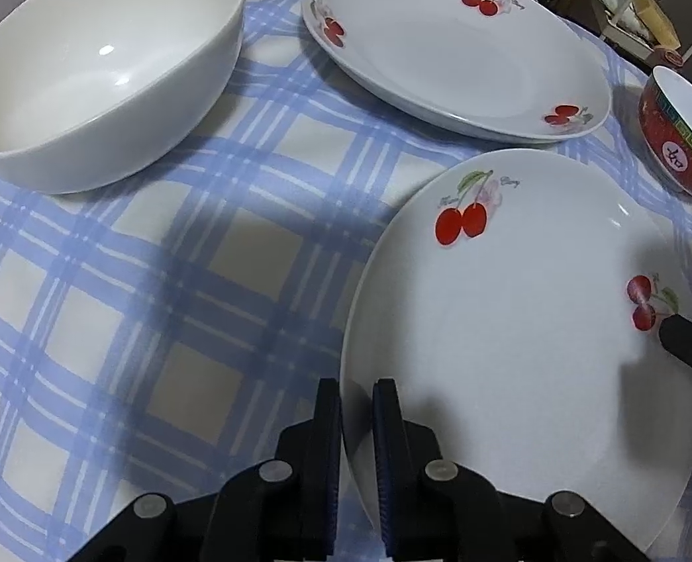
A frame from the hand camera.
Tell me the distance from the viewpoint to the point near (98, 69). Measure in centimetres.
17.1
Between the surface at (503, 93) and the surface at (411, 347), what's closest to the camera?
surface at (411, 347)
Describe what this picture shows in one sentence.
A black gripper reaches over the edge of a white plate decorated with cherries, with another similar plate, a white bowl and a colorful patterned container nearby on a blue and white plaid tablecloth.
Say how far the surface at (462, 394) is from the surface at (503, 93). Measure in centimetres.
17.4
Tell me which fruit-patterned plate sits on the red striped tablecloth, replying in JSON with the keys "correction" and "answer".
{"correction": "The tablecloth is blue and white plaid, not red striped.", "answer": "Two white plates with red cherry designs sit on it."}
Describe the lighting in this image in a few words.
Dim, with soft shadows
